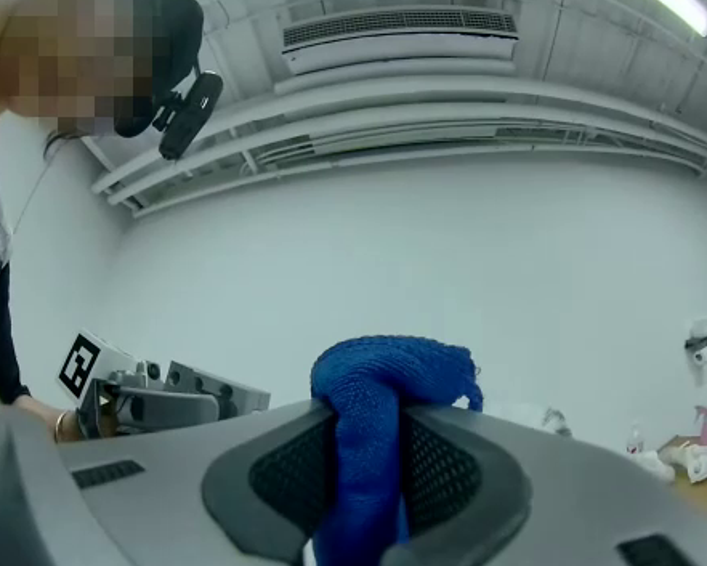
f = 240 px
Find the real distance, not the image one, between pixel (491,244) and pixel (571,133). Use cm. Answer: 130.4 cm.
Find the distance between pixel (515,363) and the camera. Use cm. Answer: 82.4 cm.
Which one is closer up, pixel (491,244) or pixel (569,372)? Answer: Pixel (569,372).
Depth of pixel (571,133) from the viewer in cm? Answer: 121.6 cm.
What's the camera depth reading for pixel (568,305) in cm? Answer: 87.0 cm.
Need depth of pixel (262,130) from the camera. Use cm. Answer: 132.1 cm.
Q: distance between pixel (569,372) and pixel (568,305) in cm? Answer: 31.6 cm.
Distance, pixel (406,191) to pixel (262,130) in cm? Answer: 97.2 cm.
